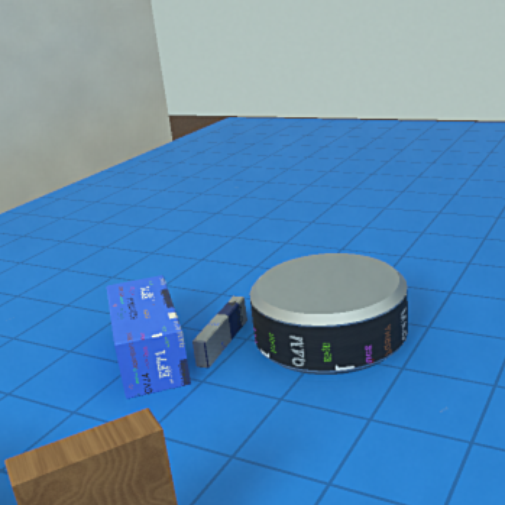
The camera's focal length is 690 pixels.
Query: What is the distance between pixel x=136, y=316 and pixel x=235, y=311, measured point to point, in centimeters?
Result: 6.0 cm.
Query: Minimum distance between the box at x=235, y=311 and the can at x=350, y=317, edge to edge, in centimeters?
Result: 1.2 cm.
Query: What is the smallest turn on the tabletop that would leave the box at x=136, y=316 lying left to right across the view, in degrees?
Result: 76 degrees.
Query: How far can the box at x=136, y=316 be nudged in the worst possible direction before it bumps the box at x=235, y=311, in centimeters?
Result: 0.5 cm.
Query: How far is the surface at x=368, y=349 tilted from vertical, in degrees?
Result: 0 degrees.
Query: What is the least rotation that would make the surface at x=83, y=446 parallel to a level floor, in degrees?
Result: 1 degree.
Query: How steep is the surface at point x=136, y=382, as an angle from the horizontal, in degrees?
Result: 90 degrees.
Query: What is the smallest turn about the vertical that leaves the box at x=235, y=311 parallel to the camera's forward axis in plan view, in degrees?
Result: 25 degrees.
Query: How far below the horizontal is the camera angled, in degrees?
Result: 22 degrees.
